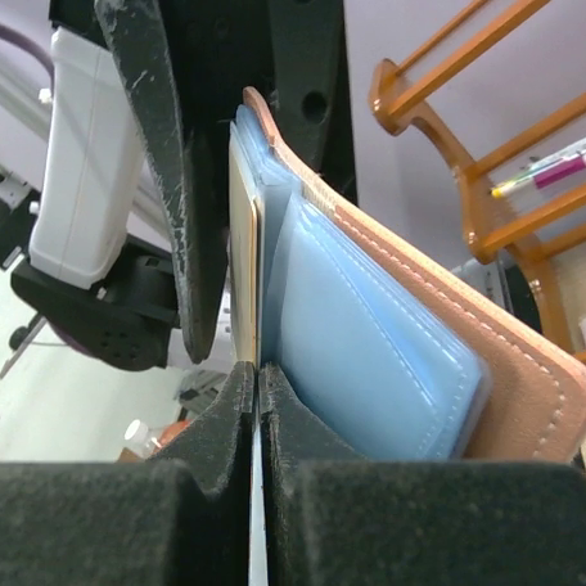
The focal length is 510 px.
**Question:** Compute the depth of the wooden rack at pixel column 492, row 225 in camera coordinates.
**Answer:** 44.8 cm.

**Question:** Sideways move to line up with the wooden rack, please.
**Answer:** 20.9 cm right.

